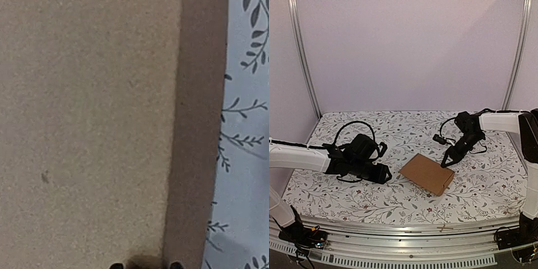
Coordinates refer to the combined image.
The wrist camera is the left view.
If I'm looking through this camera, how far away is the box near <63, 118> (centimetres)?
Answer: 10.4 cm
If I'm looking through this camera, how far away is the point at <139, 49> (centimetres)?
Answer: 8.9 cm
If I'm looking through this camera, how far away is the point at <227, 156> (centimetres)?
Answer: 13.1 cm
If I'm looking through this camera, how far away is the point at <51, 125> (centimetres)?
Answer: 10.7 cm
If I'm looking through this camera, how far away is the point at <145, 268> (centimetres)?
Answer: 9.3 cm
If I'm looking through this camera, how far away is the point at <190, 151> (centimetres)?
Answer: 10.0 cm
